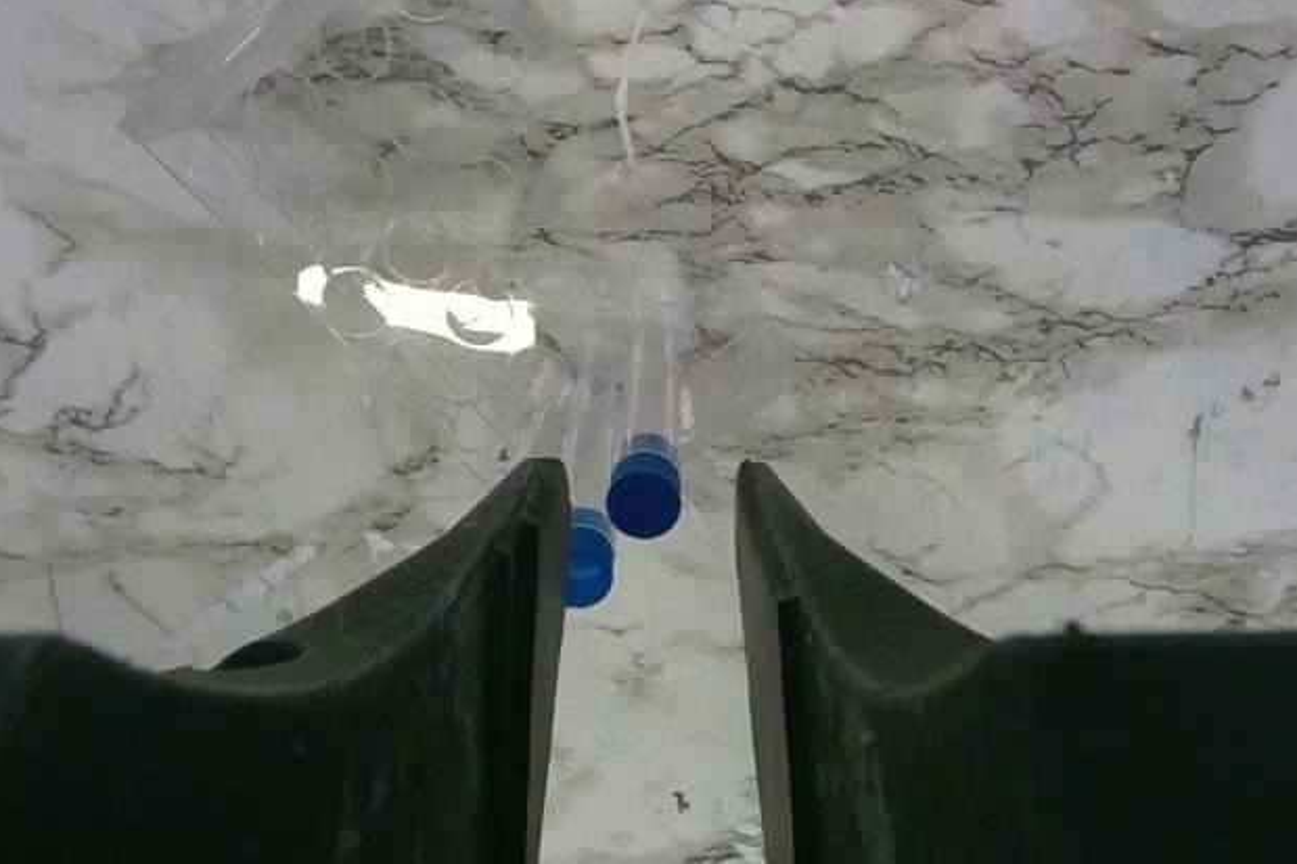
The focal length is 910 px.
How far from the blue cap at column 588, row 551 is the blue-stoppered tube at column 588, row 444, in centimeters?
around 8.7 cm

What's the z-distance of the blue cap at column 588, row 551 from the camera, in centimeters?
around 16.1 cm

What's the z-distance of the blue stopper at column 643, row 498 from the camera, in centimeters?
around 15.6 cm

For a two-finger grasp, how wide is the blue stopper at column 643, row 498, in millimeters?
around 12 mm

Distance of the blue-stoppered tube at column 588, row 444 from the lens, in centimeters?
around 24.7 cm

